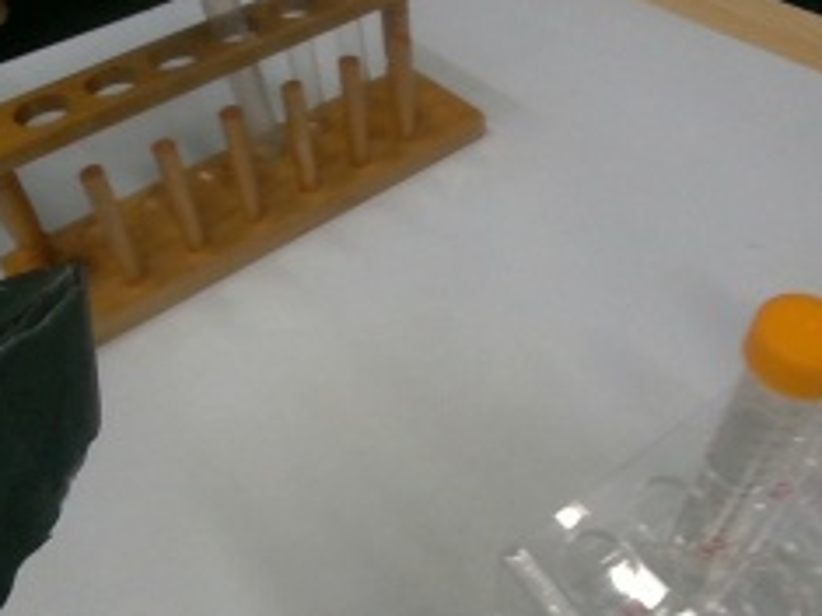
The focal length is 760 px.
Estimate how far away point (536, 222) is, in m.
0.358
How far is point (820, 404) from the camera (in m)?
0.157
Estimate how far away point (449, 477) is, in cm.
26.8
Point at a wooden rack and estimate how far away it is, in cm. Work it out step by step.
Pixel: (169, 236)
Endpoints: (173, 37), (260, 255)
Span in pixels = √((260 − 173)² + (255 − 37)²) = 235 px
Actual span ≈ 10.3 cm
Depth = focal length × actual span ÷ span in pixels = 760 × 10.3 ÷ 235 = 33.3 cm
